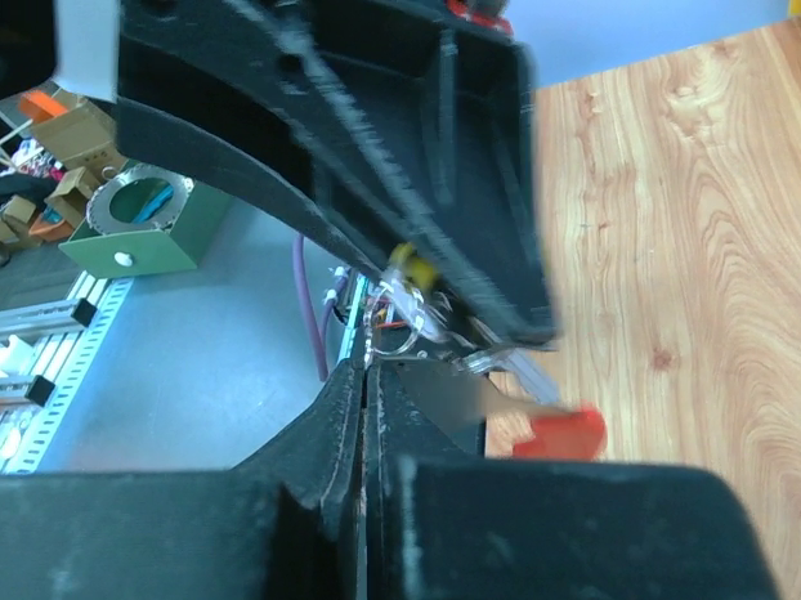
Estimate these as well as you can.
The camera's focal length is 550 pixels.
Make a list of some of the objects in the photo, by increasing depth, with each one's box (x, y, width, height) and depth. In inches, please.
green box: [61, 183, 172, 95], 24.9 in
cardboard box: [30, 93, 96, 86], 104.2 in
cardboard box: [46, 167, 54, 61], 110.4 in

